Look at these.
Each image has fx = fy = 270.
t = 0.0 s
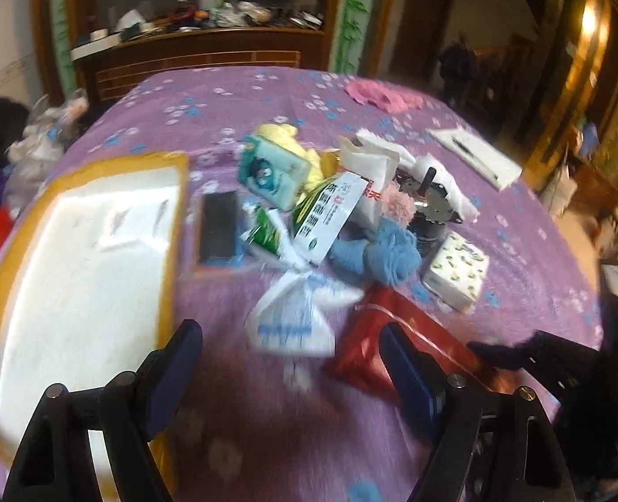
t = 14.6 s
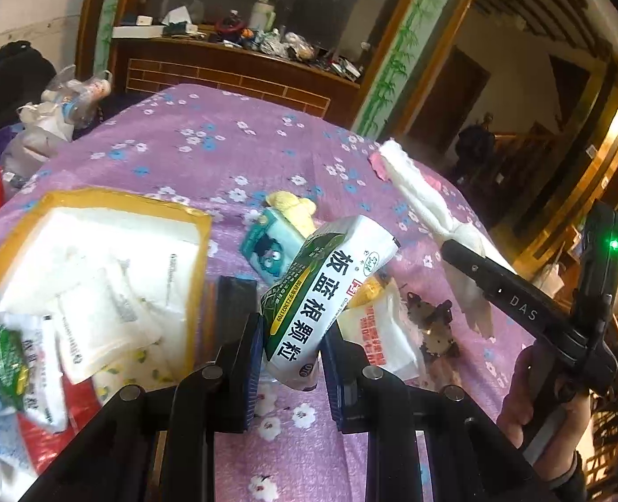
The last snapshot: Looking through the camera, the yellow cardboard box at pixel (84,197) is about 18.7 centimeters away.
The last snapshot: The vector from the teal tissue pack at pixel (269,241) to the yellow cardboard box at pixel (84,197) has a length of 18.3 centimeters.
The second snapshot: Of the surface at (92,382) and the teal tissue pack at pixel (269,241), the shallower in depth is the surface at (92,382).
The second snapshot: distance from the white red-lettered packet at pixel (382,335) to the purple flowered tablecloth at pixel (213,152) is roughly 34.0 centimeters
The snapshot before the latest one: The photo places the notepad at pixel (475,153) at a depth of 45.1 centimeters.
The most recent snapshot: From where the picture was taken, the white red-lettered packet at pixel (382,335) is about 18.5 centimeters away.
